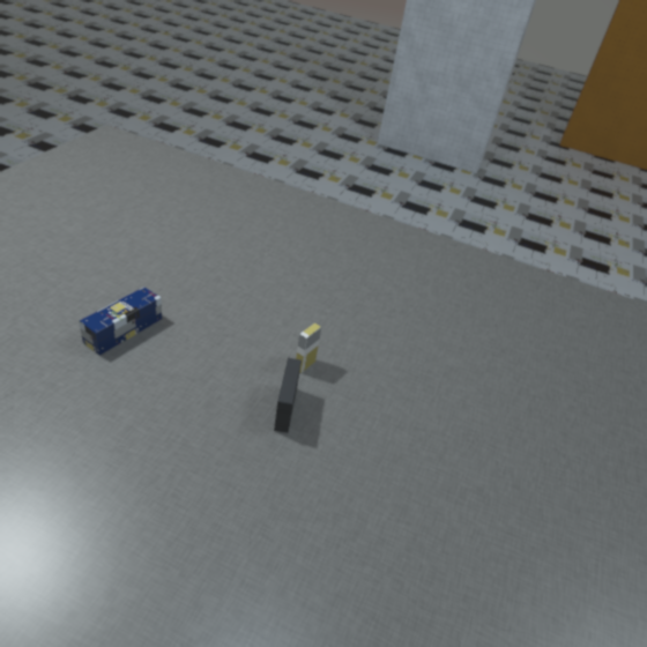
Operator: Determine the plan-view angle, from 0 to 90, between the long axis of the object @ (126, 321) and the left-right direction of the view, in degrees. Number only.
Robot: 54
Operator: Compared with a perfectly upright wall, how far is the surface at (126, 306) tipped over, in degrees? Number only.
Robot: 89
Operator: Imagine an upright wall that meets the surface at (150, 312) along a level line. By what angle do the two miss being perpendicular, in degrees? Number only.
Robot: 90
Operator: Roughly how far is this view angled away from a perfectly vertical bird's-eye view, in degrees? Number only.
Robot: 50
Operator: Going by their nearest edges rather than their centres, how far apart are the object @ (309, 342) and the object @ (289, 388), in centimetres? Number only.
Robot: 2.4
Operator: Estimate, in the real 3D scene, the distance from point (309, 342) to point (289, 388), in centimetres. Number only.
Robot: 7.2
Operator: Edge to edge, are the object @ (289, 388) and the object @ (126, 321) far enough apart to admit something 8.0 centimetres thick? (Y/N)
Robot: Y
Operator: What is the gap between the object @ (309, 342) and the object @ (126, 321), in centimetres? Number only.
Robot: 16.8
